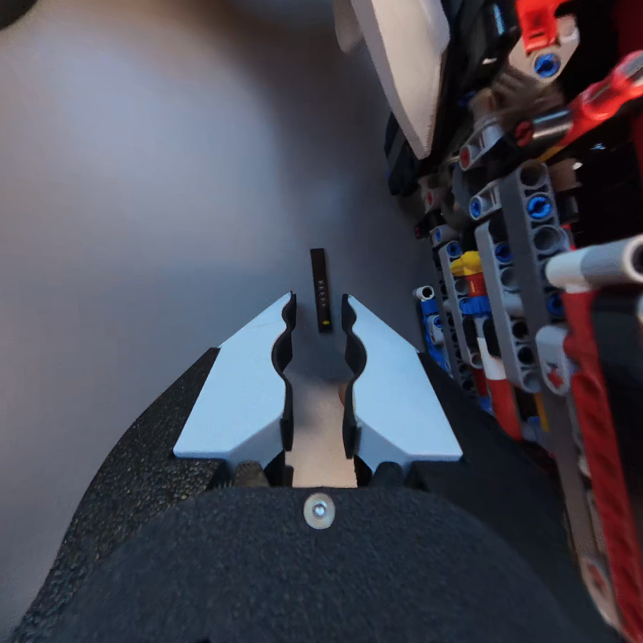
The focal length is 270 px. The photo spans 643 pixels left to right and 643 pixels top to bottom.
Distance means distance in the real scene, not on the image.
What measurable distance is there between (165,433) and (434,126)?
0.116 meters

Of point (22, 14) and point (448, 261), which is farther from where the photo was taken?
point (22, 14)

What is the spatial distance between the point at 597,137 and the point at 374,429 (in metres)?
0.091

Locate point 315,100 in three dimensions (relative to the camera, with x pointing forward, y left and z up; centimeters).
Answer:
(16.0, 0.3, 13.1)

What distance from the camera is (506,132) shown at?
0.072m

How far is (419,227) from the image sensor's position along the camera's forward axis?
0.136 meters

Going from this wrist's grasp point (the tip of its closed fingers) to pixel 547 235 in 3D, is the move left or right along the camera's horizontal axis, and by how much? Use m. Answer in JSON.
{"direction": "right", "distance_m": 0.056}

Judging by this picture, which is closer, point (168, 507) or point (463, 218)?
point (168, 507)

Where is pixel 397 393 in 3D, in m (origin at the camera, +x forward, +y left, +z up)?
(0.078, -0.022, -0.021)

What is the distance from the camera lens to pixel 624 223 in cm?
6.7

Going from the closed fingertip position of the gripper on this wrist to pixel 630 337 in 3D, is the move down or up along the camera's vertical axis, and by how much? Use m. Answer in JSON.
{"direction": "down", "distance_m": 0.017}

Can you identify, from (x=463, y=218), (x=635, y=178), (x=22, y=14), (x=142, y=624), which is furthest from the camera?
(x=22, y=14)

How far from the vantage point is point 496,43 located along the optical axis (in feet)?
0.202

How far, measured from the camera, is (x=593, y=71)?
6.8cm

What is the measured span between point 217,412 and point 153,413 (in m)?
0.017

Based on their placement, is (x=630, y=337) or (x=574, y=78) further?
(x=574, y=78)

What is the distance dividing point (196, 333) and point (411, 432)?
0.423ft

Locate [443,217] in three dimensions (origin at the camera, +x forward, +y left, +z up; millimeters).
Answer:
(112, -51, 43)

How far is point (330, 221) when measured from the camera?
0.162m

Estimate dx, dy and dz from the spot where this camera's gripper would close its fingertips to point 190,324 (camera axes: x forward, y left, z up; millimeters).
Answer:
(0, 74, -16)

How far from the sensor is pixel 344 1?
0.096 metres

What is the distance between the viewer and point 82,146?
14.6cm

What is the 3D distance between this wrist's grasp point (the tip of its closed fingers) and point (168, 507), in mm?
116

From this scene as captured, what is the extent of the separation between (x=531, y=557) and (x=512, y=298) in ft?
0.195

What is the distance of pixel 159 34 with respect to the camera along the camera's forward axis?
0.493 ft

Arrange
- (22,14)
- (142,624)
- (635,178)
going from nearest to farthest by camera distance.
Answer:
(142,624)
(635,178)
(22,14)
